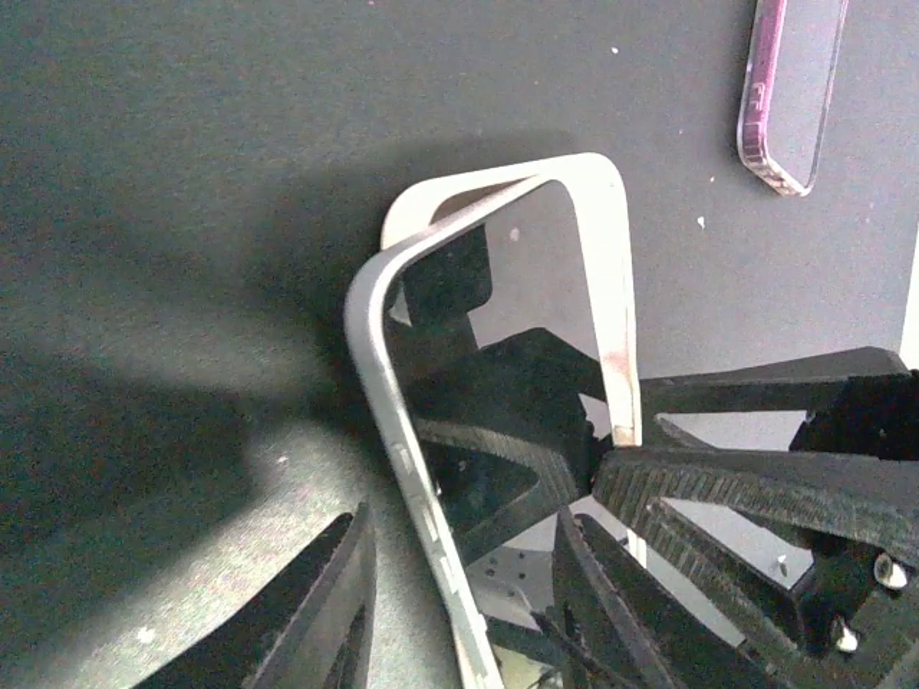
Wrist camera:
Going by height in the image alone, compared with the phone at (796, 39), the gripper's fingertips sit lower.
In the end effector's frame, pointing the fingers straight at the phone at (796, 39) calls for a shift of 13.8 centimetres right and 8.7 centimetres up.
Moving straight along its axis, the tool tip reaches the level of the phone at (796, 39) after 19.8 centimetres.
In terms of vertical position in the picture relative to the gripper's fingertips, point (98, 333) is further up.
